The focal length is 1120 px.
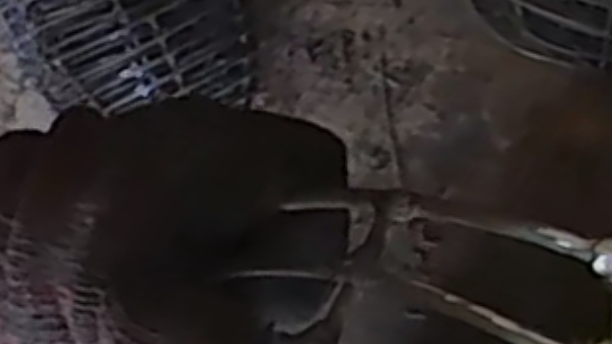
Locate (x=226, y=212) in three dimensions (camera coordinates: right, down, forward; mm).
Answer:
(-22, 11, 306)

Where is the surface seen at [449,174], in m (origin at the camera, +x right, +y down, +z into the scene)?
(0.147, 0.003, 1.150)

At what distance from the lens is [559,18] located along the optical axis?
1.14m

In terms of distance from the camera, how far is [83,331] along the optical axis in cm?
29.8

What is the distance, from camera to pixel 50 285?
30.0 centimetres

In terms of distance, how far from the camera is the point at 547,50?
118.1cm

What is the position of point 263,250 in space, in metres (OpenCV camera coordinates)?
(-0.011, 0.020, 0.294)

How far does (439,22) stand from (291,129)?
0.94 m

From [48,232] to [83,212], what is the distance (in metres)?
0.01

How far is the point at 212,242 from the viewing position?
0.30 metres

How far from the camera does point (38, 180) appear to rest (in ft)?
1.03

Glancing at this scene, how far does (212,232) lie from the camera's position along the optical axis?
11.98 inches

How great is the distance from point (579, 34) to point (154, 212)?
0.90 meters

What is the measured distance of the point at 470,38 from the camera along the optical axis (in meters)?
1.22

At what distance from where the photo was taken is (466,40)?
3.991ft
